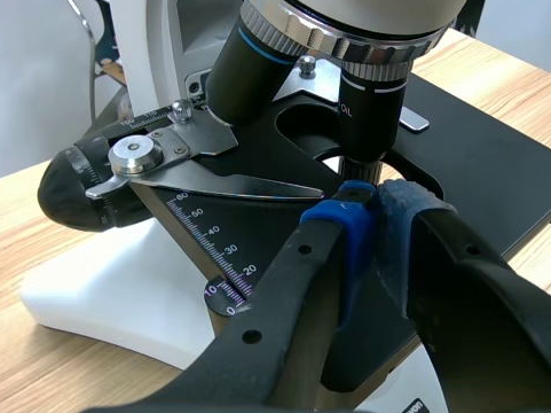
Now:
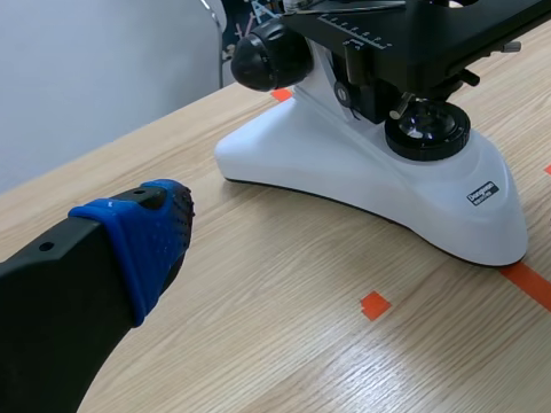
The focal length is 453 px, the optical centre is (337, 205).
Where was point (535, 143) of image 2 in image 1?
hidden
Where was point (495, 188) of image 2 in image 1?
[424, 411]
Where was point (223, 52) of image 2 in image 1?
[97, 65]
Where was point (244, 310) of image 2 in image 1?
out of view
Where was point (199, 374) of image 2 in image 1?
out of view
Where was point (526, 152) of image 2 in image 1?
hidden
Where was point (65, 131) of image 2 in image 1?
out of view
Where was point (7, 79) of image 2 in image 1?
out of view
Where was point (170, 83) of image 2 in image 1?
[24, 91]
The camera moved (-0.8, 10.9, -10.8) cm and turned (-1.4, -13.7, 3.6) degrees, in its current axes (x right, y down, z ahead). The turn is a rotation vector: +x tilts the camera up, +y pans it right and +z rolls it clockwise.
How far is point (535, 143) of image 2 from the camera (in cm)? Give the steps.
In image 1: hidden, so can't triangulate
Depth ≈ 43.7 cm
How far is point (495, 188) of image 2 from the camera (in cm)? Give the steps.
In image 1: (424, 411)
Lens distortion: small
Corrected for the turn = (424, 411) rotated by (1.4, 13.7, -3.6) degrees = (556, 404)
Parallax in y = 404 - 188 = 216 px
Pixels from centre = 404 - 205 = 199 px
Depth = (focal length * move down - pixels from centre * move ahead) / parallax = (453 * 10.9 - 199 * (-10.8)) / 216 = (4937.7 - (-2149.2)) / 216 = 7086.9 / 216 = 32.8 cm
